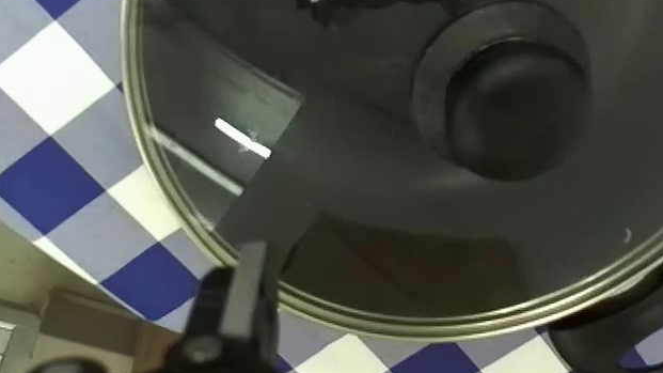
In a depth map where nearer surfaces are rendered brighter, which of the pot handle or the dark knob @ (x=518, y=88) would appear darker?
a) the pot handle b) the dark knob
a) the pot handle
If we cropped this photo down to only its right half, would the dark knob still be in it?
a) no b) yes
b) yes
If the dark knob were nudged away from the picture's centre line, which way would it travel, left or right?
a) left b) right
b) right
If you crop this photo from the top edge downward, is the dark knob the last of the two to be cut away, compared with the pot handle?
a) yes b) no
b) no
